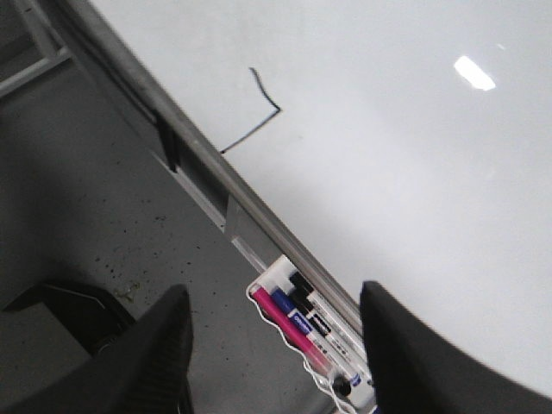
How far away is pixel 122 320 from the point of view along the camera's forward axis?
1.017 m

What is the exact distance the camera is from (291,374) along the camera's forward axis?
113.6cm

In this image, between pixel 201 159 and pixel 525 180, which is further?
pixel 201 159

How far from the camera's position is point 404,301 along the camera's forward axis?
0.339 meters

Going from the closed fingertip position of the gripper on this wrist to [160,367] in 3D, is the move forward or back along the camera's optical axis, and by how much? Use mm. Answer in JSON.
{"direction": "back", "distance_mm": 32}

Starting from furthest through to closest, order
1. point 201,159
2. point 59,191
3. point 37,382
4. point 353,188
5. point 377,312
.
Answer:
1. point 59,191
2. point 37,382
3. point 201,159
4. point 353,188
5. point 377,312

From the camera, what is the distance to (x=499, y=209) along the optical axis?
28.2cm

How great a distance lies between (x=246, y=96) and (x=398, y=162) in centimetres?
13.5

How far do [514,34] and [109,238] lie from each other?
1122 millimetres

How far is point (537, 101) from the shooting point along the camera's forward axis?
0.831 feet

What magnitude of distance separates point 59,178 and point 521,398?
130.9 centimetres

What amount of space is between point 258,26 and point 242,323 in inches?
37.73

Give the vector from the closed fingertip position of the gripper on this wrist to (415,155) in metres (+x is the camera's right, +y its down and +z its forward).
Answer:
(0.095, -0.062, 0.181)

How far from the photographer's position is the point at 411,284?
33.1 centimetres

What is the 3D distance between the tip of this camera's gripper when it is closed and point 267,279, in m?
0.400

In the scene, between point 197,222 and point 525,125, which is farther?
point 197,222

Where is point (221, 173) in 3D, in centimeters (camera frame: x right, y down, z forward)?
(-5.2, -2.2, 37.9)

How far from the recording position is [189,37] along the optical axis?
0.358 m

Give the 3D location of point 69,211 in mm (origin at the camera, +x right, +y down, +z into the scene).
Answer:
(-579, 38, 1173)

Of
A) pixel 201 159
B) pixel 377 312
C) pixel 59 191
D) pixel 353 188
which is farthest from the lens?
pixel 59 191

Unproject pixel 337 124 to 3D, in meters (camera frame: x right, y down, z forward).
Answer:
(0.044, -0.055, 0.319)

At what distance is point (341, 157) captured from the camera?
32.5 cm

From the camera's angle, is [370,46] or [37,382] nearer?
[370,46]

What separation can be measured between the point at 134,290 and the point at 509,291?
3.358 ft

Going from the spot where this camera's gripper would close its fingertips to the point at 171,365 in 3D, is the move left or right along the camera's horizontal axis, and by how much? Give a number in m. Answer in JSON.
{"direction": "left", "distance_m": 0.024}

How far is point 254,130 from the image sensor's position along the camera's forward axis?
35.5cm

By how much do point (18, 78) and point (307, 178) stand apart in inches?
46.13
